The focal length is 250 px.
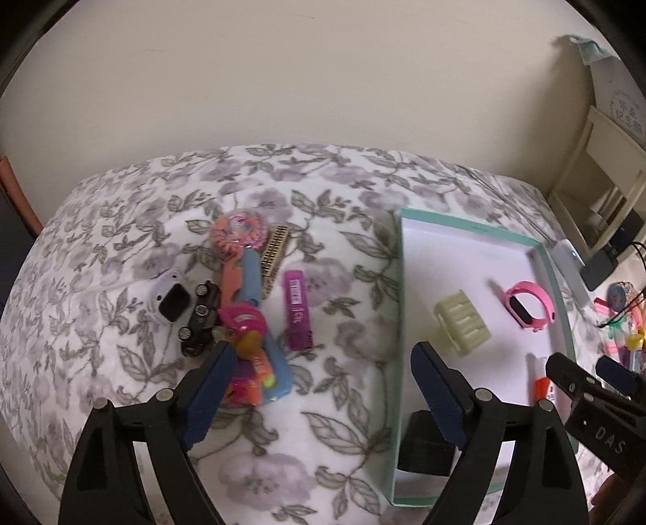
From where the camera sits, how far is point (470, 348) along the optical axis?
0.531 feet

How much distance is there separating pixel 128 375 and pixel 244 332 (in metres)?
0.165

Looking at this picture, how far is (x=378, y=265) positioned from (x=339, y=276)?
45 mm

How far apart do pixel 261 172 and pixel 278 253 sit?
0.190m

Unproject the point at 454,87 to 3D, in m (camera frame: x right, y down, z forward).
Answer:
(0.235, -0.337, 0.297)

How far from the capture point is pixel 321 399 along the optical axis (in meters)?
0.190

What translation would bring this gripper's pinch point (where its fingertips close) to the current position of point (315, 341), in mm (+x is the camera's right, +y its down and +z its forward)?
(-5, 23, 88)

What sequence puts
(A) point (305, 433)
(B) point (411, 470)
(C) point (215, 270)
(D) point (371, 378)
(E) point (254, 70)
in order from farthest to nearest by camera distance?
1. (E) point (254, 70)
2. (C) point (215, 270)
3. (D) point (371, 378)
4. (A) point (305, 433)
5. (B) point (411, 470)

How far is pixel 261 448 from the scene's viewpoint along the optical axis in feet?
0.540

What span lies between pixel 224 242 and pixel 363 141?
328 millimetres

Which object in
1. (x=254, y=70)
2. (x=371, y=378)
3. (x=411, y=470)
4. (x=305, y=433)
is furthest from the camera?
(x=254, y=70)

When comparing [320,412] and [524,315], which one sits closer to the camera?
[320,412]

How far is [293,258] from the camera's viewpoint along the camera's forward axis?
26.9cm

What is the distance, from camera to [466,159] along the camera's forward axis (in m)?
0.404

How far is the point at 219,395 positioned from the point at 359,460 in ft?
0.484

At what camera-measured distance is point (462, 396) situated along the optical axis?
0.225ft

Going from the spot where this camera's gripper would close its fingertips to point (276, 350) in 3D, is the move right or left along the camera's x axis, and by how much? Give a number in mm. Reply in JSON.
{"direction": "left", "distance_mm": 38}

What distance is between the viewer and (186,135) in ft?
1.353

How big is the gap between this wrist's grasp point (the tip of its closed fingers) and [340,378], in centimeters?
8.7

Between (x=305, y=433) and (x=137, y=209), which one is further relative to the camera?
(x=137, y=209)

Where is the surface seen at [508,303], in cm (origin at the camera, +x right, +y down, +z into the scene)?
(21.1, 2.9, 22.1)

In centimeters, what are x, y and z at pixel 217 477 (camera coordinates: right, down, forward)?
(-8.8, 17.0, 14.5)

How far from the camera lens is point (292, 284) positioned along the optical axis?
0.239 metres

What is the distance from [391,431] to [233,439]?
0.431 feet

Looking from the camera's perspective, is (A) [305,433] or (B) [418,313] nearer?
(A) [305,433]

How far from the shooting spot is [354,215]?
30.2 cm

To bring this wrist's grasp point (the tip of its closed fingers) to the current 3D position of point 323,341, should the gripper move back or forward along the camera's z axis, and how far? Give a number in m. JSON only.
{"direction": "forward", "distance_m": 0.088}
